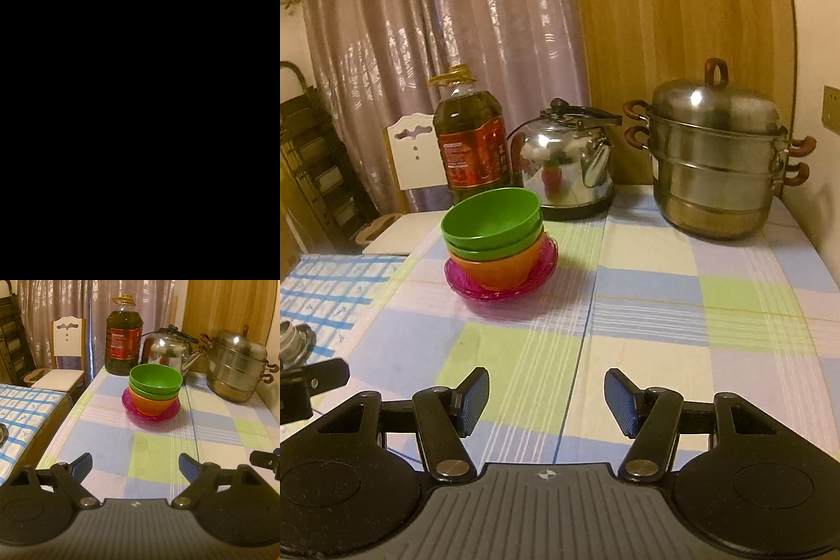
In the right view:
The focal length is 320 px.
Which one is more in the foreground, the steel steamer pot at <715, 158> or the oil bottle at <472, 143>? the steel steamer pot
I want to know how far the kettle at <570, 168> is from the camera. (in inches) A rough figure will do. 25 inches
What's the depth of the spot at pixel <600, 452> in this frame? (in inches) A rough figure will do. 12 inches
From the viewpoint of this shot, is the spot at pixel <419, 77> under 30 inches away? no
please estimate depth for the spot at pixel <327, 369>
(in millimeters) 174 millimeters
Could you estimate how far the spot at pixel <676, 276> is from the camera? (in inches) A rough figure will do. 20 inches
